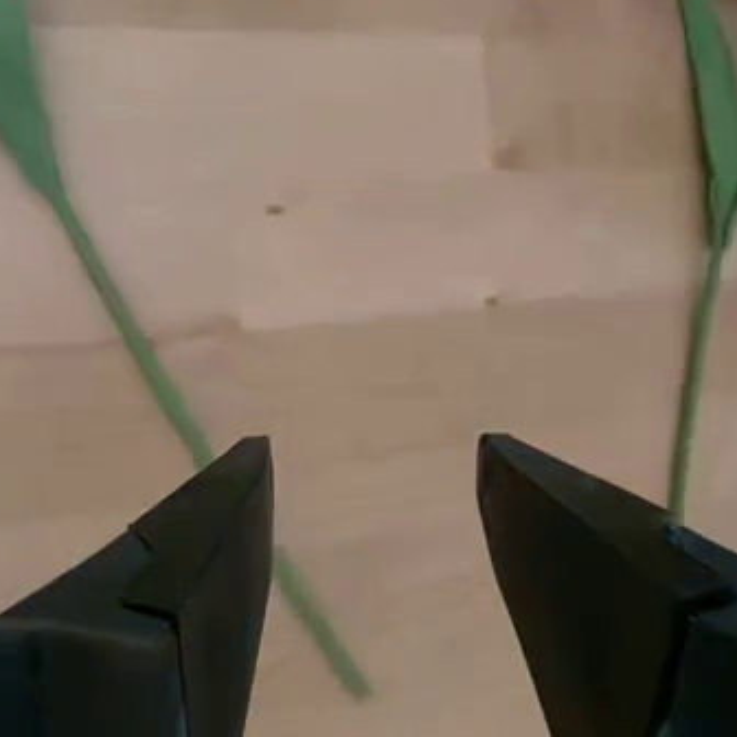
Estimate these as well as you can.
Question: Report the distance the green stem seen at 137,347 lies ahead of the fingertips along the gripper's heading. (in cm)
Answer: 10.4 centimeters

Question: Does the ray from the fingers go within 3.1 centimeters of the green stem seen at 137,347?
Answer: No

